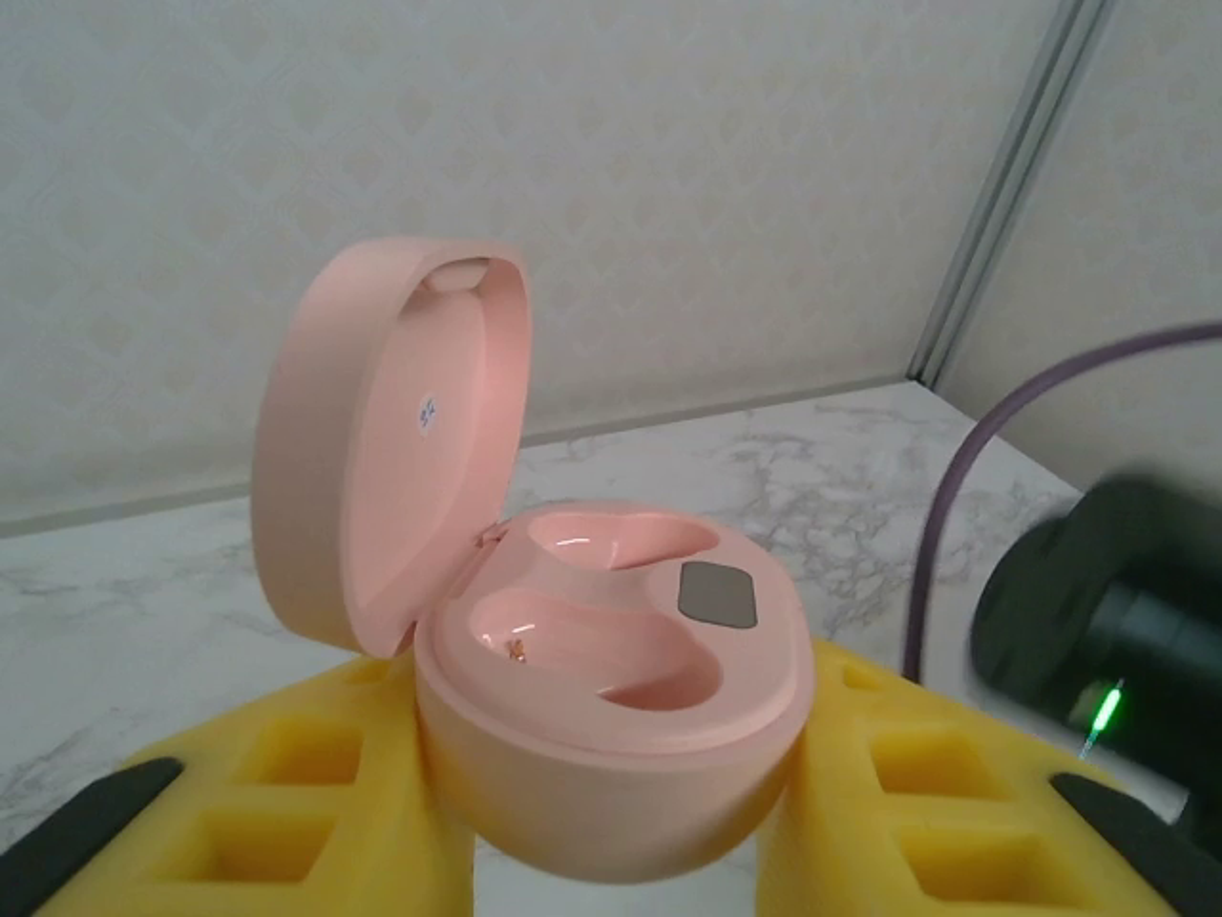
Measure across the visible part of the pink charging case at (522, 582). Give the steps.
Actual size ≈ 6.0 cm
Edges: (296, 316), (742, 840)
Size in the image = √((742 - 296)² + (840 - 316)²) = 688 px
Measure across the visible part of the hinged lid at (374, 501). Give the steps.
Actual size ≈ 3.9 cm
Edges: (345, 647), (426, 241)
Size in the image = √((426 - 345)² + (647 - 241)²) = 414 px
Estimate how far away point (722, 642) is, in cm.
7.5
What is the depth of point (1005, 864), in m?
0.057
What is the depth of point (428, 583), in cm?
8.9
